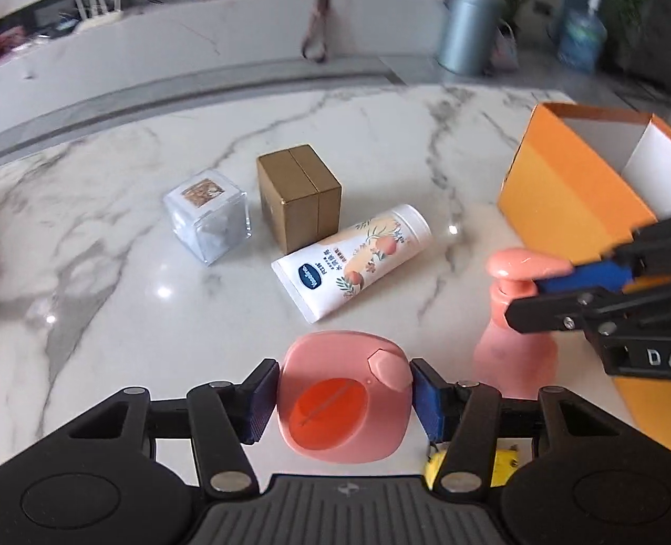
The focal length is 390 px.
Operator: the camera and the surface at (x=403, y=128) less than 99 cm apart?
(A) No (B) Yes
Robot: B
Operator: is the surface at (x=281, y=243) behind the surface at (x=599, y=98) depth-wise
(A) Yes (B) No
Robot: B
Operator: How far does the surface at (x=156, y=218) lie from the point of view of this shot?
(A) 31 cm (B) 21 cm (C) 10 cm (D) 15 cm
Robot: A
Operator: Along the viewing direction, how far away is the surface at (x=480, y=290)?
(A) 44 cm (B) 29 cm (C) 66 cm (D) 101 cm
Robot: B
Operator: Distance of the surface at (x=641, y=220) from the lens?
(A) 19 cm (B) 42 cm
Robot: A
Operator: How long would a straight line from the surface at (x=599, y=98) to the surface at (x=480, y=290) be?
(A) 106 cm (B) 217 cm
Robot: B
Operator: need distance the surface at (x=403, y=128) to the surface at (x=156, y=218)
(A) 56 cm (B) 28 cm (C) 40 cm (D) 20 cm
Robot: B
